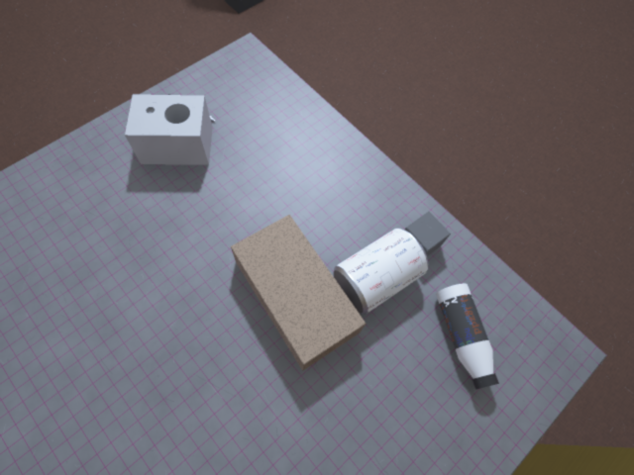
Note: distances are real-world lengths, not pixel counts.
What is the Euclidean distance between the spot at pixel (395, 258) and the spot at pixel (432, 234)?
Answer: 8 cm.
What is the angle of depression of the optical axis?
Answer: 65°.
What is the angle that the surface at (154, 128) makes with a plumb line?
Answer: 90°.
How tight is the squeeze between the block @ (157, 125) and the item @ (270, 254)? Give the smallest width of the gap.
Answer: 17 cm.
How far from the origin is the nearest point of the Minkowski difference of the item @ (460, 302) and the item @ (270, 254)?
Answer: 11 cm.
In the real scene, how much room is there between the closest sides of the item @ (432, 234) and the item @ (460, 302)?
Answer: 5 cm.
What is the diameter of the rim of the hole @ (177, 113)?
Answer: 4 cm.
